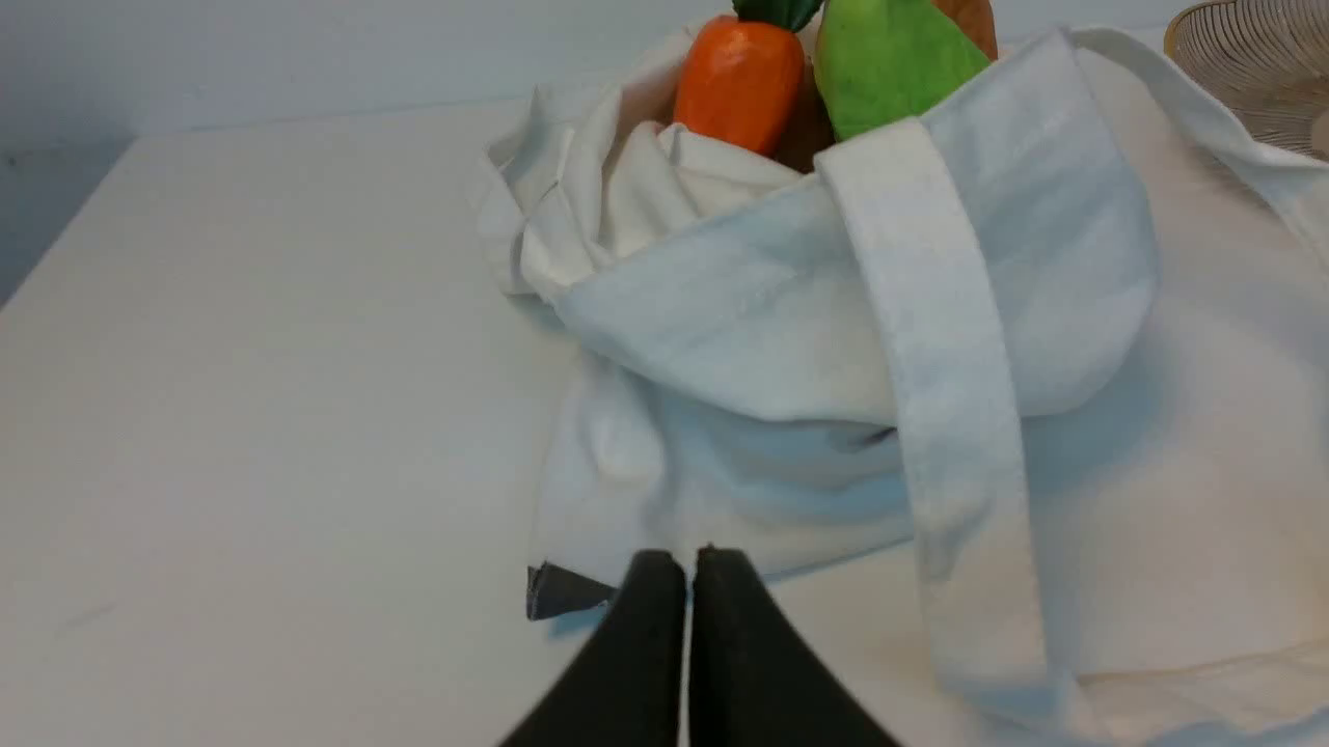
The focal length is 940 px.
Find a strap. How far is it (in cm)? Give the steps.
Pixel: (936, 362)
Edges: (882, 129), (1014, 690)
Span in the image = √((1014 - 882)² + (690 - 129)²) = 576 px
Physical span ≈ 13.5 cm
Depth = focal length · physical span / span in the image = 940 · 13.5 / 576 = 22.0 cm
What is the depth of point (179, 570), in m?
0.299
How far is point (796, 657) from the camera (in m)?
0.088
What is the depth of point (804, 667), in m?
0.086
